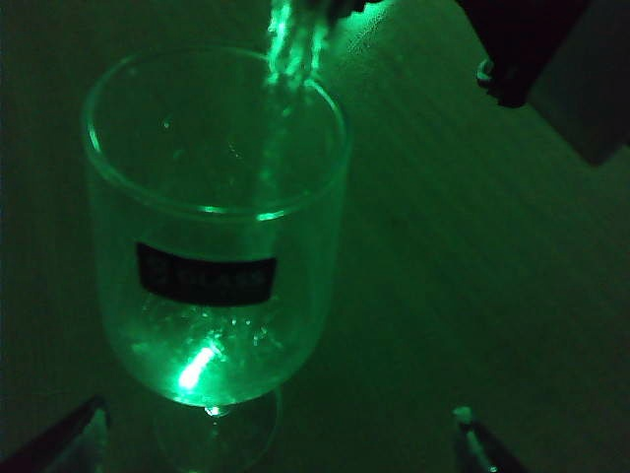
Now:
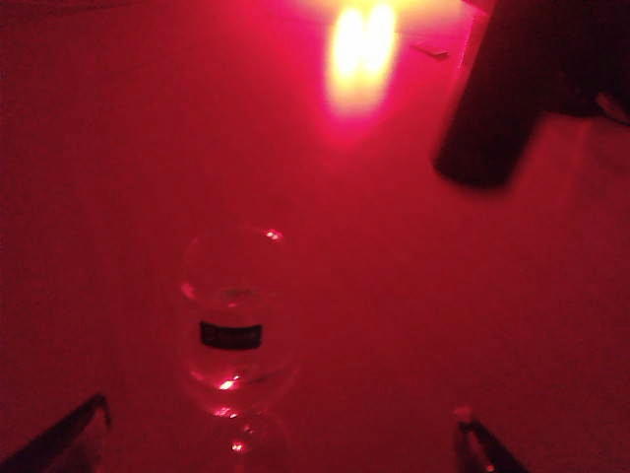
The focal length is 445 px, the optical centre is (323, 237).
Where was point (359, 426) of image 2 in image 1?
[371, 384]
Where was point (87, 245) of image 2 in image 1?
[3, 121]
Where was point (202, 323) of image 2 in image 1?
[141, 248]
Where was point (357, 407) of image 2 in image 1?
[369, 359]
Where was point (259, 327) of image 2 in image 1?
[272, 263]
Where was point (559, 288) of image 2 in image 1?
[612, 221]
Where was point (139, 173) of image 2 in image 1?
[81, 32]
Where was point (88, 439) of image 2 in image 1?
on the gripper
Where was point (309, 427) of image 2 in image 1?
[306, 383]
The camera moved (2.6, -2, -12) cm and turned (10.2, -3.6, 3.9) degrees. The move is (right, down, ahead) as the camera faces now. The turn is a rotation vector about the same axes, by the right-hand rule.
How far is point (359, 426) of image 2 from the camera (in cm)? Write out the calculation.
Match in image 1: (371, 384)
Lens distortion: small
Corrected for the turn = (371, 384) rotated by (-10.2, 3.6, -3.9) degrees = (418, 475)
Disparity in x = 418 - 359 = 59 px
Pixels from centre = 418 - 323 = 95 px
Depth = (focal length × move right - pixels from centre × move ahead) / disparity = (445 × 2.6 - 95 × (-12)) / 59 = (1157 - (-1140)) / 59 = 2297 / 59 = 38.9 cm
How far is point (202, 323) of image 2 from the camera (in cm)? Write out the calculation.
Match in image 1: (141, 248)
Lens distortion: small
Corrected for the turn = (141, 248) rotated by (-10.2, 3.6, -3.9) degrees = (173, 339)
Disparity in x = 173 - 202 = -29 px
Pixels from centre = 173 - 323 = -150 px
Depth = (focal length × move right - pixels from centre × move ahead) / disparity = (445 × 2.6 - (-150) × (-12)) / (-29) = (1157 - 1800) / (-29) = -643 / (-29) = 22.2 cm
